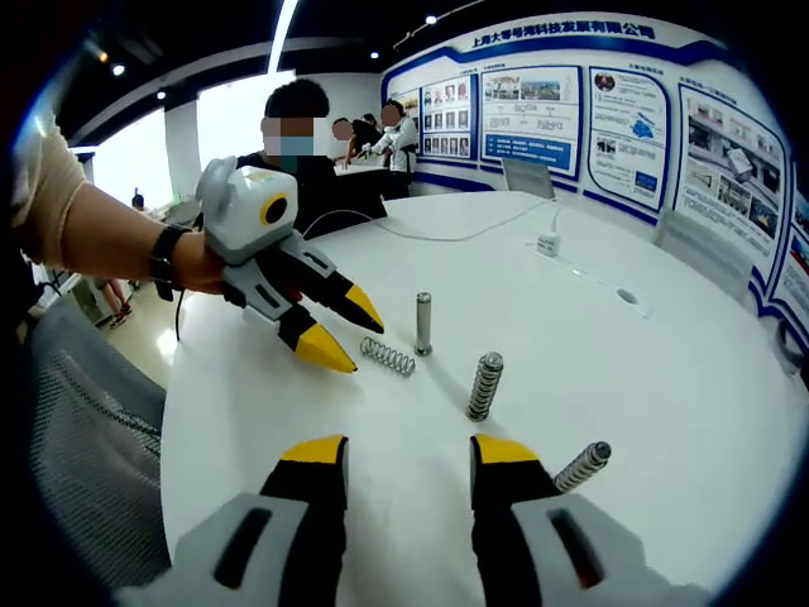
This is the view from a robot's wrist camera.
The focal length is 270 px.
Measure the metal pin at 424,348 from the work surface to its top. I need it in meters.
about 0.057 m
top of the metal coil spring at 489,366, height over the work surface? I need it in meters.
about 0.057 m
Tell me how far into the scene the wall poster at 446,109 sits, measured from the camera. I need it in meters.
about 2.551 m
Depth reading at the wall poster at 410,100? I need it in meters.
about 3.027 m
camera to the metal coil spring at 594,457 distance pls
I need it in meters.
about 0.092 m
